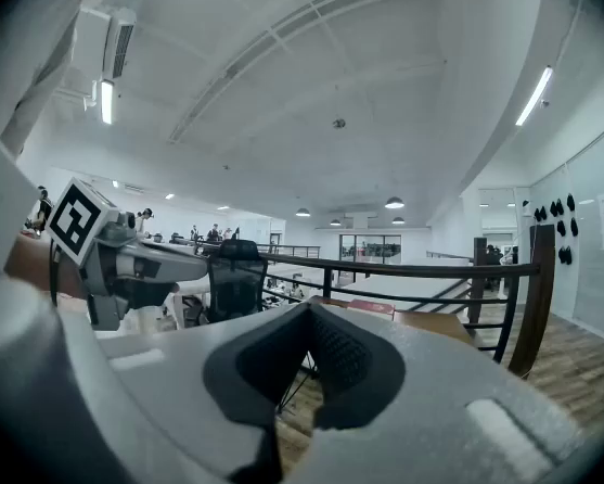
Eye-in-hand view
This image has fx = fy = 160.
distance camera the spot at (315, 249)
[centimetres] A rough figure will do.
642
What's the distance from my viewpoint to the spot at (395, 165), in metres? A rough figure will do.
3.48
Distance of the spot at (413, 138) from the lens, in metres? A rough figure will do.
2.55
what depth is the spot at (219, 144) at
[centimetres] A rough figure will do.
332
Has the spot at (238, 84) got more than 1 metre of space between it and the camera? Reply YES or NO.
YES
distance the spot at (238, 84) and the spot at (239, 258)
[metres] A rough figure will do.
2.75
